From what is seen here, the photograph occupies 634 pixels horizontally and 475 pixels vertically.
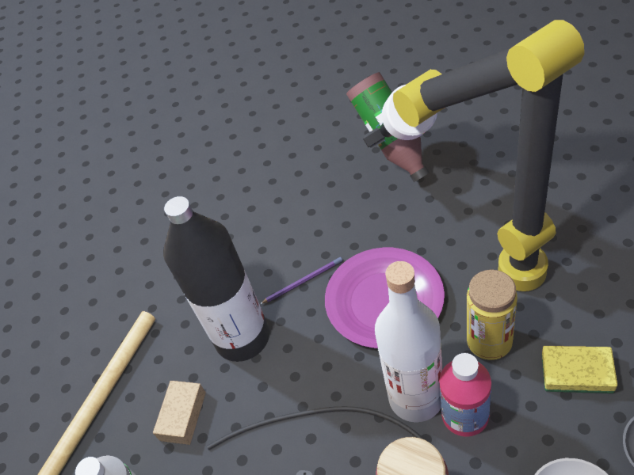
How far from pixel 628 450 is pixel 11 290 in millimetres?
991

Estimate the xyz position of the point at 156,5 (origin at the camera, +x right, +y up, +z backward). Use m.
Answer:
(-0.389, 0.564, -1.692)

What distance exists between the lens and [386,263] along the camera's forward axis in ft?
3.60

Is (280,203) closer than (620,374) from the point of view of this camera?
No

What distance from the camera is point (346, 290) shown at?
1.08m

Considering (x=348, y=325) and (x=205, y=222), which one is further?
(x=348, y=325)

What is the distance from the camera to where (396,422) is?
941 millimetres

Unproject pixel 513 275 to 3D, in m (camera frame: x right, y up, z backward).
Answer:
(0.287, -0.056, -1.018)

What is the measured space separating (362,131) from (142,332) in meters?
0.54

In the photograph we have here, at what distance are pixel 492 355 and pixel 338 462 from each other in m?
0.26

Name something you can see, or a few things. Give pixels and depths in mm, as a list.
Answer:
- bottle [409,348]: 792 mm

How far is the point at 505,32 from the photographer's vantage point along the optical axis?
55.50 inches

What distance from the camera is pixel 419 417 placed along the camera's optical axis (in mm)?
931

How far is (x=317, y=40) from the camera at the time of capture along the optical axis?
4.914ft

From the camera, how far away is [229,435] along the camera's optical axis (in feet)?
3.18

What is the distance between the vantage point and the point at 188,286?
89.3cm

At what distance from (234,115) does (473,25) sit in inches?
20.70

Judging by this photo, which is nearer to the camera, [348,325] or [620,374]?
[620,374]
